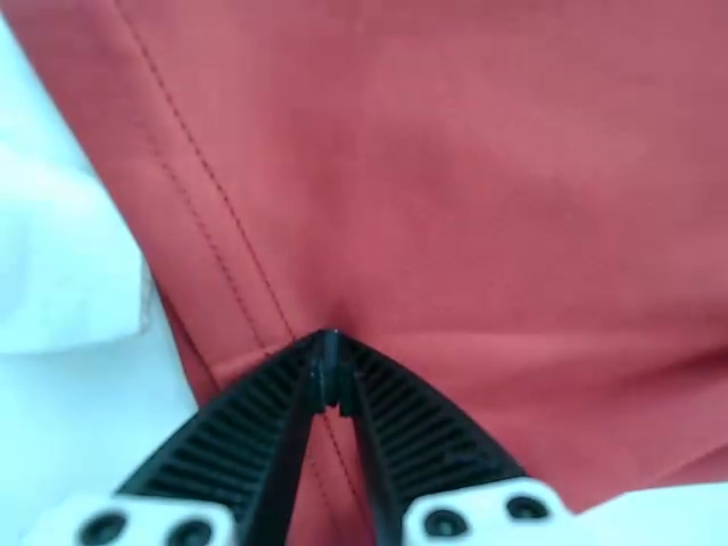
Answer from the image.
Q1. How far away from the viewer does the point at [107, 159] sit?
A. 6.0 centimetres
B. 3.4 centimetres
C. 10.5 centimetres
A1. C

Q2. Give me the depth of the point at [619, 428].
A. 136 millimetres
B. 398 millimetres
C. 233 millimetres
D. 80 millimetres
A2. A

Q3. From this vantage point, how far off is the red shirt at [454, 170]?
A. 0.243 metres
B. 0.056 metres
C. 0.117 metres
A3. C

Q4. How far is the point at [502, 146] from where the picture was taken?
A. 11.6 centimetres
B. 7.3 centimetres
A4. A

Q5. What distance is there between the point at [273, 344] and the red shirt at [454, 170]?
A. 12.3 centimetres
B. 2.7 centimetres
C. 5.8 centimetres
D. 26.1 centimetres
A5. C

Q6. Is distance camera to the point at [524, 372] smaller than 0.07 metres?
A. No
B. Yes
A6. A

